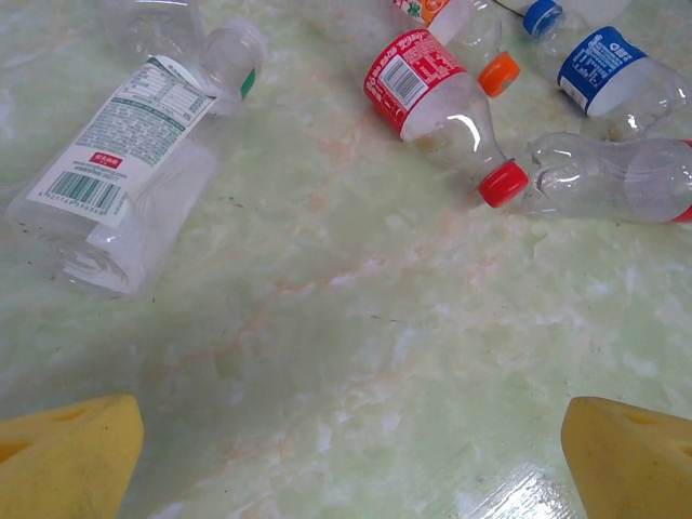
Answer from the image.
- Advance the TCP 0.08 m along its approach direction: would it remain short of the red cap at column 503, row 185? (yes/no)
- Yes
- Sideways move to line up with the red cap at column 503, row 185, please. [meters]
- 0.096 m to the right
